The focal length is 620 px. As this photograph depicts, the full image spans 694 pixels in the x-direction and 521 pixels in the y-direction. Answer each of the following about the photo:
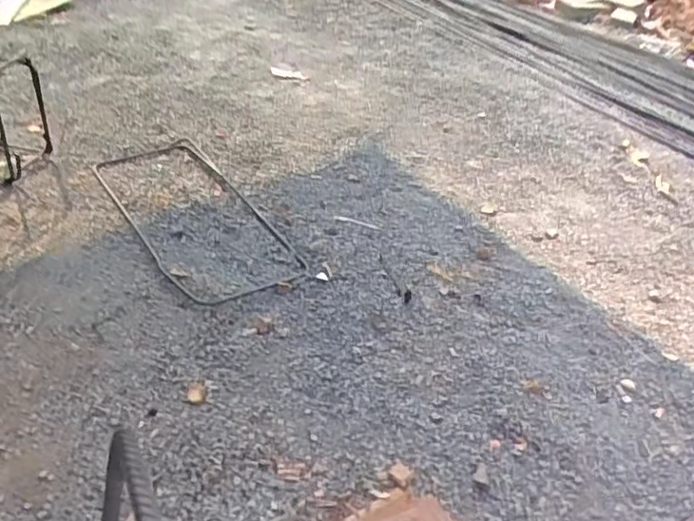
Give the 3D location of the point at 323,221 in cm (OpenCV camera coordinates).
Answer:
(-5.6, -9.2, 147.9)

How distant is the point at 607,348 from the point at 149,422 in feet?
2.840

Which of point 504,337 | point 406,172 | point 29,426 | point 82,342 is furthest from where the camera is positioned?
point 406,172

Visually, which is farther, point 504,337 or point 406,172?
point 406,172

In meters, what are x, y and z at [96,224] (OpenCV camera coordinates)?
(-0.549, -0.078, 1.354)

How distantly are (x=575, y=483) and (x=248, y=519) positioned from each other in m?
0.504

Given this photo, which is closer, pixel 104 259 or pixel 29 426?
pixel 29 426

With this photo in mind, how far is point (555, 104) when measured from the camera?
2.405 metres

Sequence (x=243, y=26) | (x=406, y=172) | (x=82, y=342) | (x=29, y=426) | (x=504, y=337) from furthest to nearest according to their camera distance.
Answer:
(x=243, y=26), (x=406, y=172), (x=504, y=337), (x=82, y=342), (x=29, y=426)

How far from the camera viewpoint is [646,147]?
2078mm

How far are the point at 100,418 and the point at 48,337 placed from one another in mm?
221

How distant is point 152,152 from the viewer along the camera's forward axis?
159.7 cm

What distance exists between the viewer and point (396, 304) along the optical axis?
1266 mm

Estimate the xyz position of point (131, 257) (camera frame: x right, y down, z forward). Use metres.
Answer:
(-0.447, -0.007, 1.282)

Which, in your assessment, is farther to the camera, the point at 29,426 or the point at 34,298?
the point at 34,298

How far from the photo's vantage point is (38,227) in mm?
1319

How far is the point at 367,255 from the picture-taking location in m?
1.387

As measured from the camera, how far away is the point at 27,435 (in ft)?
3.112

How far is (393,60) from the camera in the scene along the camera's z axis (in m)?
2.221

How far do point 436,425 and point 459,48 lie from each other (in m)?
1.955

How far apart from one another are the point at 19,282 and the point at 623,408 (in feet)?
3.788

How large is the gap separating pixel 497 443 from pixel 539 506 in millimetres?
119

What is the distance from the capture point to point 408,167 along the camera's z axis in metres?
1.770
